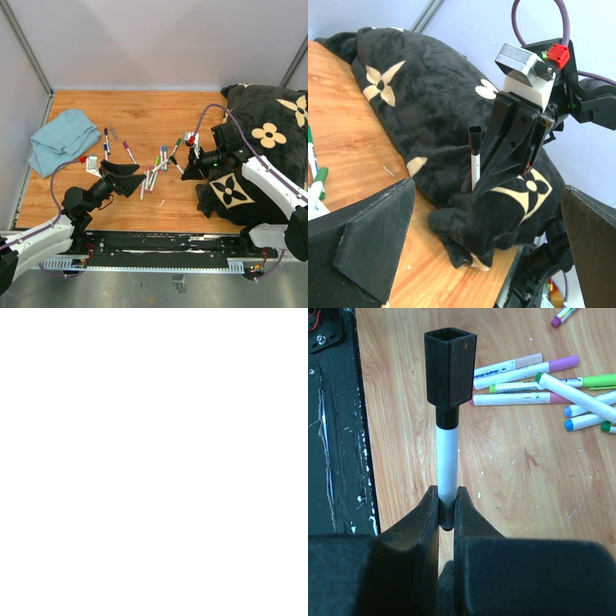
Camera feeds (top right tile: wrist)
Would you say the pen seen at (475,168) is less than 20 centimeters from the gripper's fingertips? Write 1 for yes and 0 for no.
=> 1
